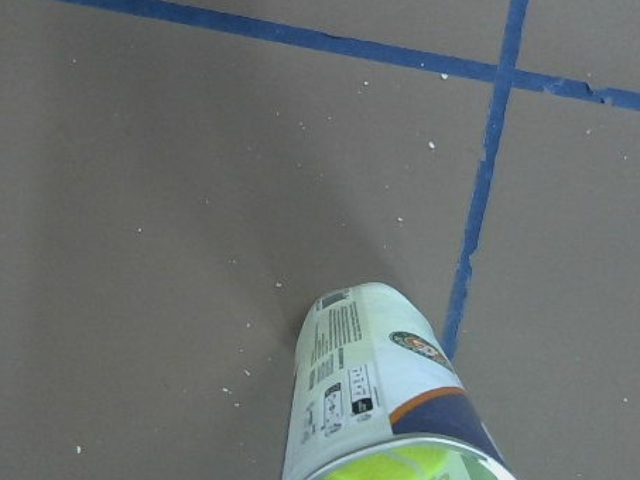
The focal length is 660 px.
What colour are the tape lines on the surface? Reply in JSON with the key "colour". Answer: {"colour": "blue"}
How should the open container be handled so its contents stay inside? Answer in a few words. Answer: Keep the open end up.
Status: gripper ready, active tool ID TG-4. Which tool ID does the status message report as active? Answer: The active tool ID is TG-4.
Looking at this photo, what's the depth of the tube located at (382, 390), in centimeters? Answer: Somewhere near 21.9 cm.
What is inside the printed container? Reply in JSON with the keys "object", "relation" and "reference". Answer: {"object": "yellow-green ball", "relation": "in", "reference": "printed container"}
